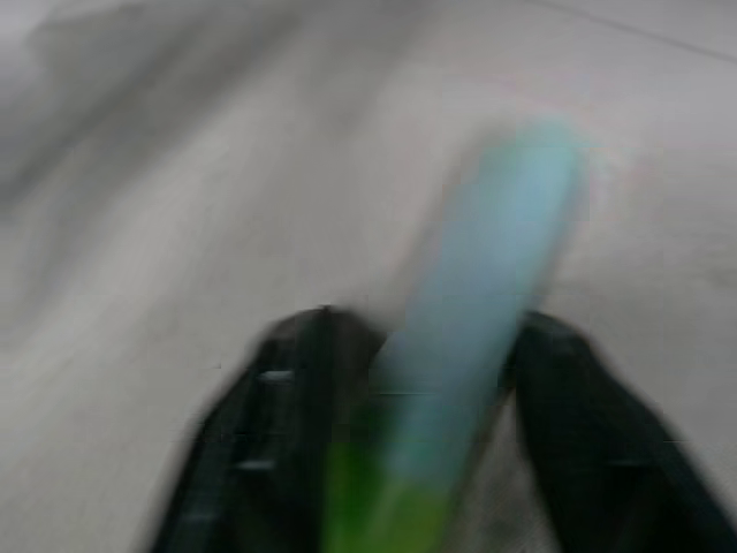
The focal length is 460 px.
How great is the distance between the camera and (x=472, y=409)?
8.2 centimetres

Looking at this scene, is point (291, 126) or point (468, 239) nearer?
point (468, 239)

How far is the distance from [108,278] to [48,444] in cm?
4.0

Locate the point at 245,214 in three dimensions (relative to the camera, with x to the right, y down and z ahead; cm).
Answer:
(-3.1, -1.7, 11.9)

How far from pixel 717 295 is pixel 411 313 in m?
0.071

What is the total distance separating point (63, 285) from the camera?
0.114 meters

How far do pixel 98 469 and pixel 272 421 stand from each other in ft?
0.185

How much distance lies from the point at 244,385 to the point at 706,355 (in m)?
0.094

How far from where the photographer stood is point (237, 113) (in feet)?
0.440

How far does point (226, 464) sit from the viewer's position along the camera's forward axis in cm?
5.9

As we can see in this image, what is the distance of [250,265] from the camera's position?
0.371 ft

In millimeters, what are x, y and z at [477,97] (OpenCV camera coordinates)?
(32, -52, 128)

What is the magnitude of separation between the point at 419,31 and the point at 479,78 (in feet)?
0.091

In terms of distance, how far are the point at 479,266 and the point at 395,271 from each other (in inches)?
0.92

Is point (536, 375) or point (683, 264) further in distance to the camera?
point (683, 264)

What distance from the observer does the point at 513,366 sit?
0.084 m

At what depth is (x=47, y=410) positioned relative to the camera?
0.101m

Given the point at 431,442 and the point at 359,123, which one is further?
the point at 359,123

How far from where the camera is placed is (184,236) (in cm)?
11.8

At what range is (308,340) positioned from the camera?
80 millimetres

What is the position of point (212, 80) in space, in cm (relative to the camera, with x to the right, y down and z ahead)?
(-4.8, -6.3, 14.1)
